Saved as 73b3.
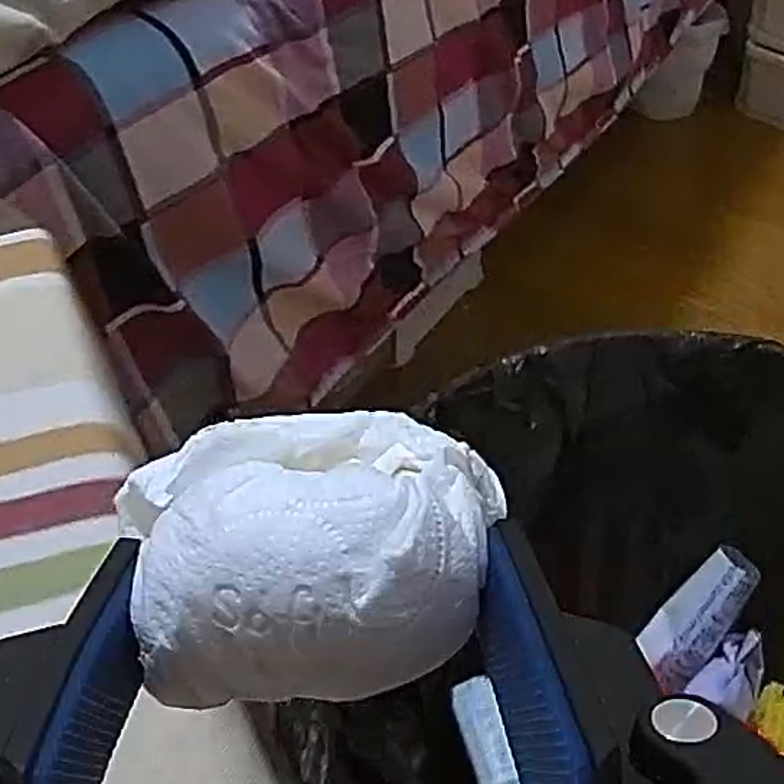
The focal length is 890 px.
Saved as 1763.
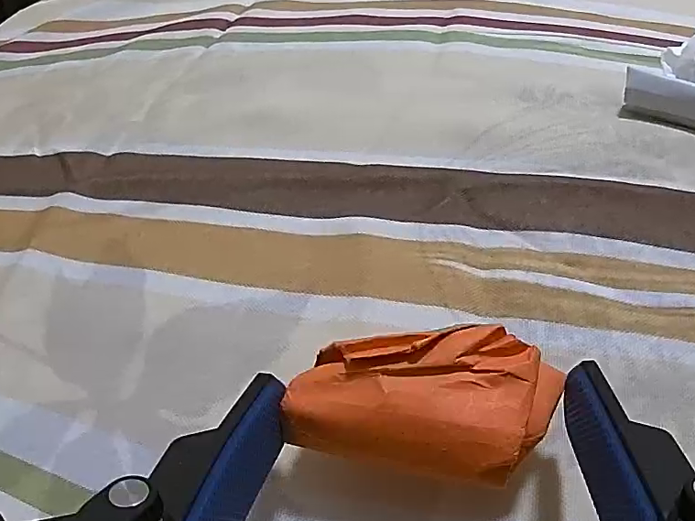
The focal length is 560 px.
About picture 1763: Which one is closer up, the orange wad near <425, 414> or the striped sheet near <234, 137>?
The orange wad is nearer.
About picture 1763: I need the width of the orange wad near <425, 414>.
About 1.1 in, judging by the image.
